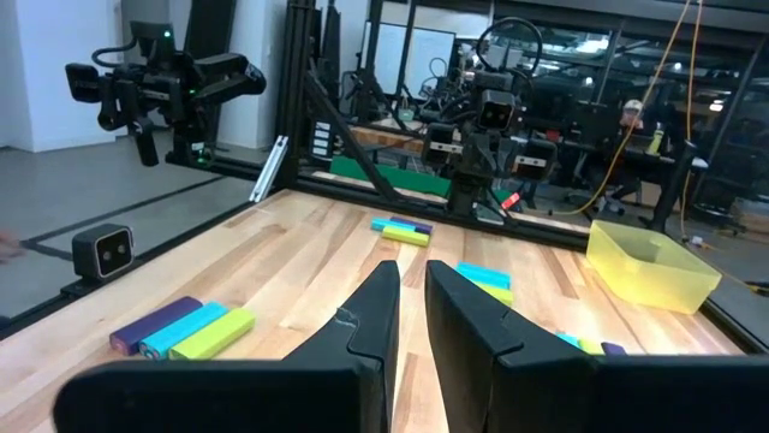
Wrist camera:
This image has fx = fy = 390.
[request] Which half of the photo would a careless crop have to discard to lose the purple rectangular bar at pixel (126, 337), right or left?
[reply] left
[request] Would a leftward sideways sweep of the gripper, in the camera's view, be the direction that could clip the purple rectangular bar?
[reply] yes
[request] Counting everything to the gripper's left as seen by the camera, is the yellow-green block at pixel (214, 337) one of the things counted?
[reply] yes
